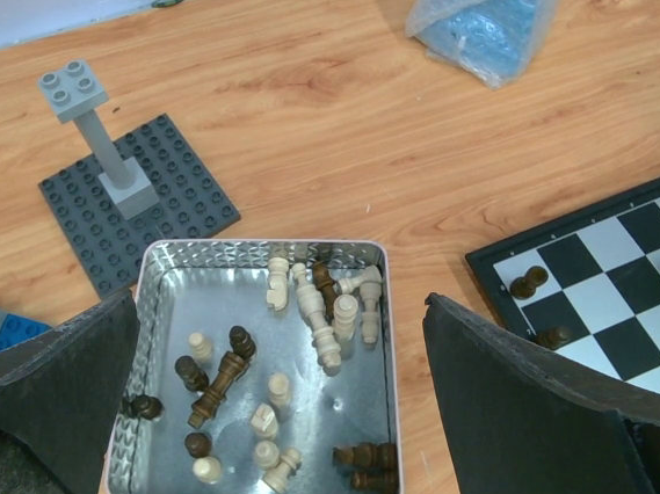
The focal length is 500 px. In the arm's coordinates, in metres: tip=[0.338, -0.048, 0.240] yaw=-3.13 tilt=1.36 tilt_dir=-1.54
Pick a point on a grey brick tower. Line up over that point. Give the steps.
Grey brick tower: pixel (88, 120)
Spot straight below the gripper: (306, 413)
Error right in the picture ≈ -0.132 m
Error up in the picture ≈ 0.162 m
Picture right, in the arm's axes = (cos(yaw), sin(yaw)) = (cos(-3.13), sin(-3.13)) = (-1.000, -0.012)
Picture up, in the arm's axes = (-sin(yaw), cos(yaw)) = (0.012, -1.000)
Move = error right × picture right + error up × picture up = -0.132 × (-1.000, -0.012) + 0.162 × (0.012, -1.000) = (0.134, -0.160) m
Target = tip + move = (0.338, -0.048) + (0.134, -0.160) = (0.472, -0.208) m
Distance to move = √(0.134² + (-0.160)²) = 0.209 m
Already lined up (within 0.02 m)? 0.209 ≥ 0.02, so no
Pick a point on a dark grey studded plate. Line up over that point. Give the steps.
Dark grey studded plate: pixel (179, 195)
Spot straight below the gripper: (306, 413)
Error right in the picture ≈ -0.103 m
Error up in the picture ≈ 0.173 m
Picture right, in the arm's axes = (cos(yaw), sin(yaw)) = (cos(-3.13), sin(-3.13)) = (-1.000, -0.012)
Picture up, in the arm's axes = (-sin(yaw), cos(yaw)) = (0.012, -1.000)
Move = error right × picture right + error up × picture up = -0.103 × (-1.000, -0.012) + 0.173 × (0.012, -1.000) = (0.105, -0.172) m
Target = tip + move = (0.338, -0.048) + (0.105, -0.172) = (0.443, -0.220) m
Distance to move = √(0.105² + (-0.172)²) = 0.202 m
Already lined up (within 0.02 m)? 0.202 ≥ 0.02, so no
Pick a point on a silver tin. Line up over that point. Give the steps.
Silver tin: pixel (260, 251)
Spot straight below the gripper: (306, 413)
Error right in the picture ≈ -0.031 m
Error up in the picture ≈ 0.109 m
Picture right, in the arm's axes = (cos(yaw), sin(yaw)) = (cos(-3.13), sin(-3.13)) = (-1.000, -0.012)
Picture up, in the arm's axes = (-sin(yaw), cos(yaw)) = (0.012, -1.000)
Move = error right × picture right + error up × picture up = -0.031 × (-1.000, -0.012) + 0.109 × (0.012, -1.000) = (0.032, -0.109) m
Target = tip + move = (0.338, -0.048) + (0.032, -0.109) = (0.370, -0.157) m
Distance to move = √(0.032² + (-0.109)²) = 0.114 m
Already lined up (within 0.02 m)? 0.114 ≥ 0.02, so no
